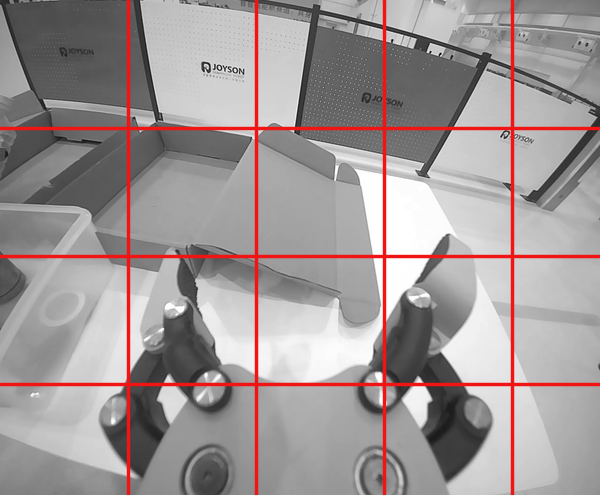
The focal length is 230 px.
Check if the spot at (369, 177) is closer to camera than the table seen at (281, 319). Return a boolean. false
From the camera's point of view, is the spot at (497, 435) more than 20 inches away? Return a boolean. false
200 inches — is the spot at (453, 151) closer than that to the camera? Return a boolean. true
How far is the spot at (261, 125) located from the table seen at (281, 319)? I'd say 97.9 inches.
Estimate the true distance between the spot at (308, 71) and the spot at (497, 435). Best guess: 97.3 inches.
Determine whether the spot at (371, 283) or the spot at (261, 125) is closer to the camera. The nearer one is the spot at (371, 283).
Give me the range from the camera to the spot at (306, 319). The depth is 11.5 inches.
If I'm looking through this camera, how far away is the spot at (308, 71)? I'd estimate 78.2 inches.
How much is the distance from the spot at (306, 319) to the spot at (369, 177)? approx 16.4 inches
